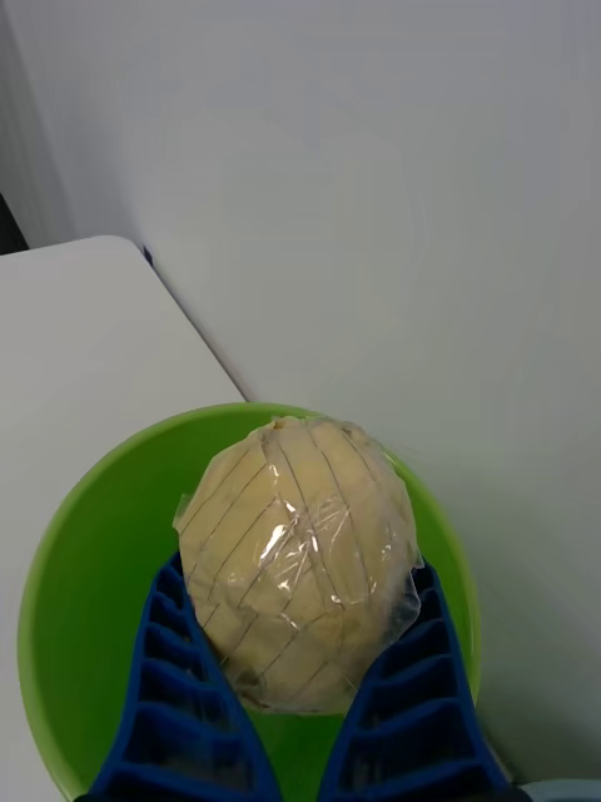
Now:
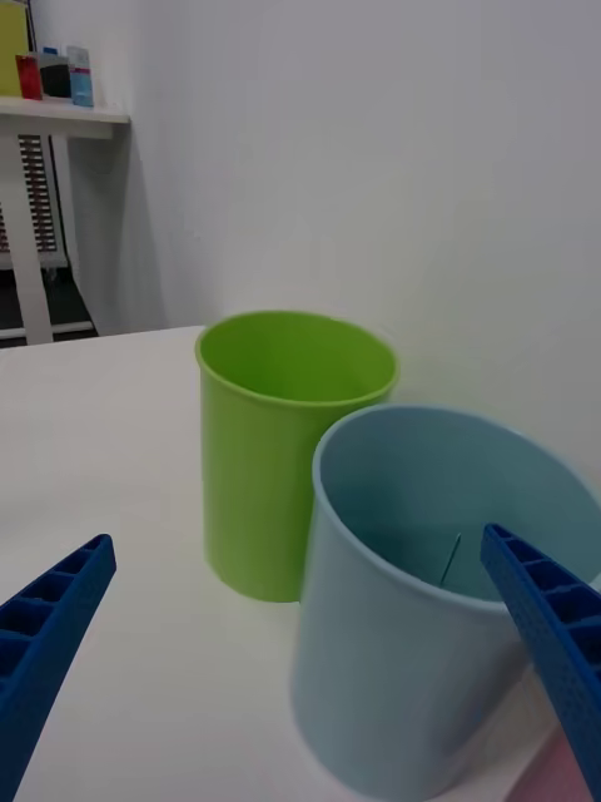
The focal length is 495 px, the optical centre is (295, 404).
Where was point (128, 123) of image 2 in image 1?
out of view
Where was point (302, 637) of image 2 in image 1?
out of view
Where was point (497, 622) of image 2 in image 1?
out of view
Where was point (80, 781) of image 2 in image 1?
out of view
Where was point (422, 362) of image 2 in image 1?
[476, 452]
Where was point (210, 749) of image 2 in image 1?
out of view
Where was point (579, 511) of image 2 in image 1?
out of view
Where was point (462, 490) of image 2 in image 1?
out of view
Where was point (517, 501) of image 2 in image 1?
out of view
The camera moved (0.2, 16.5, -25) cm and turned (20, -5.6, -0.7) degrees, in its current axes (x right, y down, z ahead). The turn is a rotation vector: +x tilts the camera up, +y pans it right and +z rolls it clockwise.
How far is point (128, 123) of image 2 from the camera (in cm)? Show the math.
In image 1: out of view, so can't triangulate
Depth by eye ≈ 132.4 cm
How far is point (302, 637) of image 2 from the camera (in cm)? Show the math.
In image 1: out of view, so can't triangulate
Depth by eye ≈ 32.8 cm
